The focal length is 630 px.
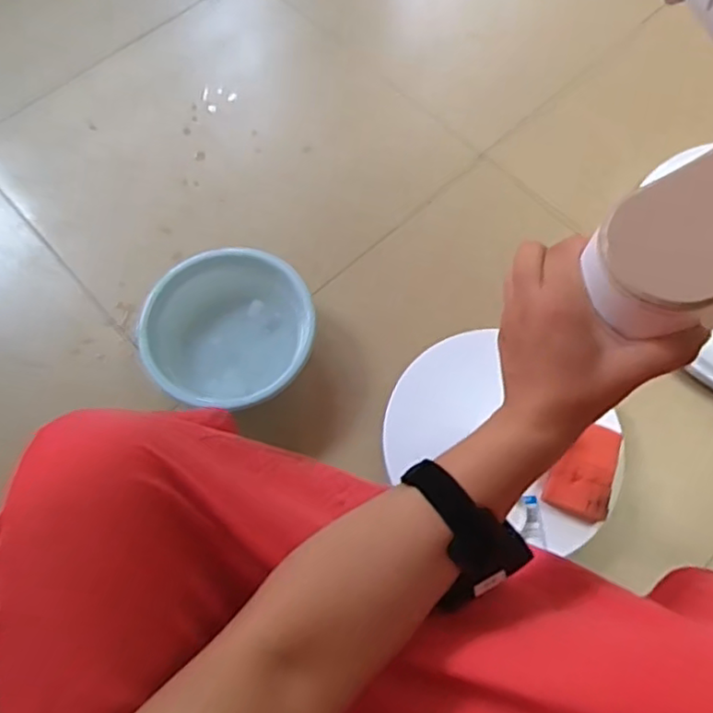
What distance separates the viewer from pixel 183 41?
109.1 centimetres

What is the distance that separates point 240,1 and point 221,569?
3.652 feet

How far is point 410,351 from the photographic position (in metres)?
0.87

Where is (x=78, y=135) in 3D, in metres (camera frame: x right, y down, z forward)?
(-0.430, -0.342, 0.958)

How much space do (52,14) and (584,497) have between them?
45.86 inches

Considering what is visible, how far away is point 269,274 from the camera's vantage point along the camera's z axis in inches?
32.04

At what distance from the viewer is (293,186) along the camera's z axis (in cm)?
99.9

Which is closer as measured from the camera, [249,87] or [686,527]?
[686,527]

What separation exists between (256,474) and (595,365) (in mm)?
238

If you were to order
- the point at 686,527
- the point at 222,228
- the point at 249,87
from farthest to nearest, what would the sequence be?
1. the point at 249,87
2. the point at 222,228
3. the point at 686,527

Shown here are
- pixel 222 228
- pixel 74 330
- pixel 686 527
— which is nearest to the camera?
pixel 686 527

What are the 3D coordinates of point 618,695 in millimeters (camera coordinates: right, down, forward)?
(134, 173, 329)

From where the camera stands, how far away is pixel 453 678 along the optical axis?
0.37 meters

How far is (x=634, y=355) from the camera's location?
14.73 inches

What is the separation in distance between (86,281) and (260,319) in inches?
11.01

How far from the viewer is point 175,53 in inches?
42.42

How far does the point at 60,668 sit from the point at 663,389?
0.74 metres

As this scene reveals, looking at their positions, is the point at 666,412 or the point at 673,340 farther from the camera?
the point at 666,412

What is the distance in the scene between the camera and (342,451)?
2.823 feet

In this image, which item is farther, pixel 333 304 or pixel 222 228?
pixel 222 228

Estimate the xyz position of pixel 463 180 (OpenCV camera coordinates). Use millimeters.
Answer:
(166, -273, 950)

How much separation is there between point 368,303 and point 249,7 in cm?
68.0

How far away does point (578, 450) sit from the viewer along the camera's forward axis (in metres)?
0.75
